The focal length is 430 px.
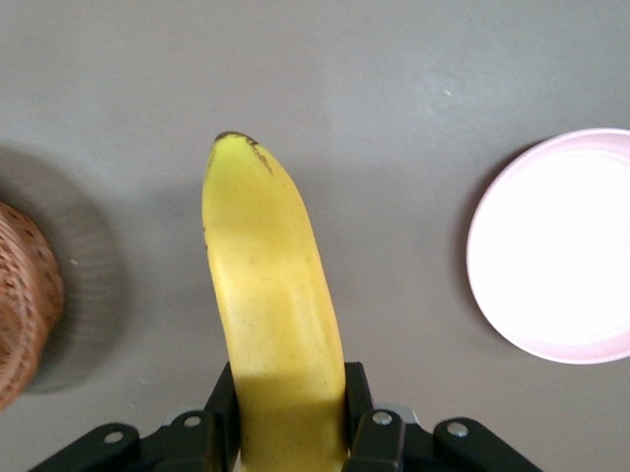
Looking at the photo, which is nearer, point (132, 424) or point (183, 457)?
point (183, 457)

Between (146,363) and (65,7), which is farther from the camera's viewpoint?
(146,363)

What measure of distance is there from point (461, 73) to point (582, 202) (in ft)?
0.484

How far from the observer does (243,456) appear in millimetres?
131

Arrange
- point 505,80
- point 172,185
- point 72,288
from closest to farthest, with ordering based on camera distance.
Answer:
point 505,80 → point 172,185 → point 72,288

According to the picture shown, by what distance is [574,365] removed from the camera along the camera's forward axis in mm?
386

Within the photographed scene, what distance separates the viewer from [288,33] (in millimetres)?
348

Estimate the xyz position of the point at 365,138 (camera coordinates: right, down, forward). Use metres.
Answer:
(0.043, -0.084, 0.361)

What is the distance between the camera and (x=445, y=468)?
102 mm

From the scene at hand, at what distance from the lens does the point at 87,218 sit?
397 mm

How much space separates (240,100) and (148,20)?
10.1 centimetres

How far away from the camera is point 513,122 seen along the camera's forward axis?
0.347 m

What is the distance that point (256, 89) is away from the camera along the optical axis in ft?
1.180

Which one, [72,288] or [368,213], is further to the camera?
[72,288]

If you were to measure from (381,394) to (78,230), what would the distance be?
12.88 inches

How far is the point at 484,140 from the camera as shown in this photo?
352mm

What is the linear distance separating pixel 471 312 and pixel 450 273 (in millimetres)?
43

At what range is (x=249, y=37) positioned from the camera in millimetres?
352

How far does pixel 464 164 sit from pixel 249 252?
282 millimetres

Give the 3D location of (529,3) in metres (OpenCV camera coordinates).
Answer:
(0.171, -0.185, 0.328)

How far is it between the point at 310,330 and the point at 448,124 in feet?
0.922

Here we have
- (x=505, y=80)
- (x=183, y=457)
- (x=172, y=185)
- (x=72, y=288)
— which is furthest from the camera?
(x=72, y=288)

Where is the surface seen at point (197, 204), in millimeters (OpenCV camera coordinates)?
(-106, -29, 385)
